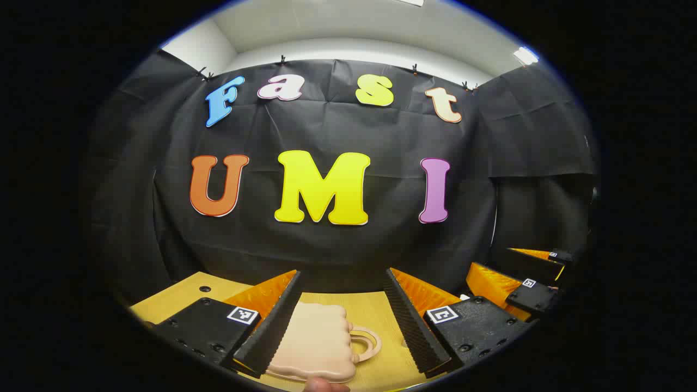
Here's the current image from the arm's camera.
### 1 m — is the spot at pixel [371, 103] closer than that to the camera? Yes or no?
Yes.

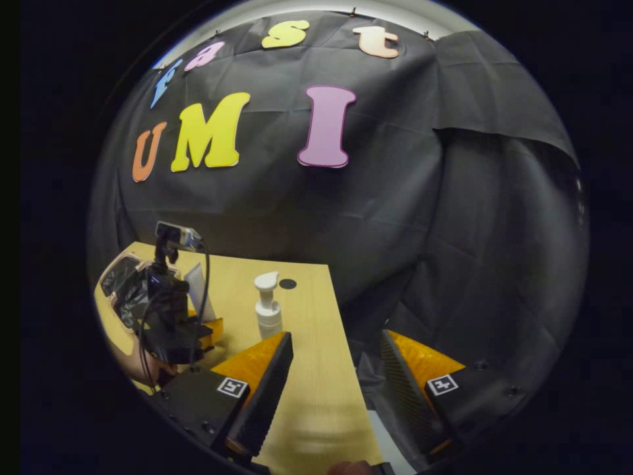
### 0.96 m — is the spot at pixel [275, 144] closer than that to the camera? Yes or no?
Yes.

